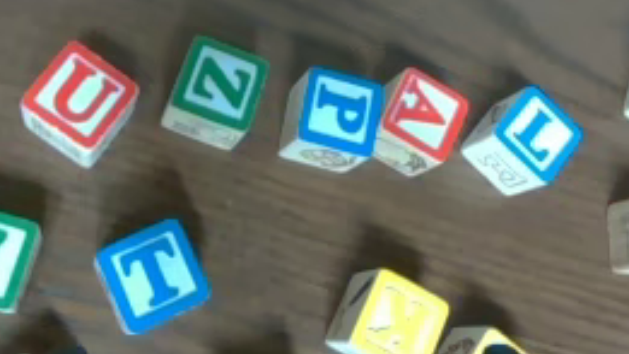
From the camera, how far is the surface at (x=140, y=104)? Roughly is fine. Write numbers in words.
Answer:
Three hundred three millimetres.
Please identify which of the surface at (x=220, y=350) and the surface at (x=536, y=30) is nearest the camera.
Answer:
The surface at (x=220, y=350).
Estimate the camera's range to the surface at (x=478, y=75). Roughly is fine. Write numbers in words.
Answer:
Three hundred fifty-one millimetres.
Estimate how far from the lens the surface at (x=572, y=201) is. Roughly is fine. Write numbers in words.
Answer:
Three hundred fifty-two millimetres.
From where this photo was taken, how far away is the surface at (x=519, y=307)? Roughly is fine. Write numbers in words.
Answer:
Three hundred thirty-five millimetres.
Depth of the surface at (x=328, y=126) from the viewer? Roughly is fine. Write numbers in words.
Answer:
Two hundred ninety-two millimetres.
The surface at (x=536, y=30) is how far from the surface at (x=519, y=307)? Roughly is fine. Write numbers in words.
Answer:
One hundred twenty-seven millimetres.
